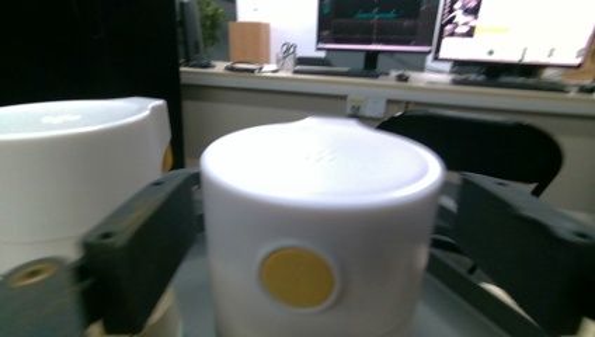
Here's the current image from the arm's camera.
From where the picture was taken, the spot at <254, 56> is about 4.01 meters away.
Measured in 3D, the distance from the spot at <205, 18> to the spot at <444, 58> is 2.88 meters.
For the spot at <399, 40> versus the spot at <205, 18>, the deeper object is the spot at <205, 18>.
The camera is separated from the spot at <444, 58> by 1.48 meters.
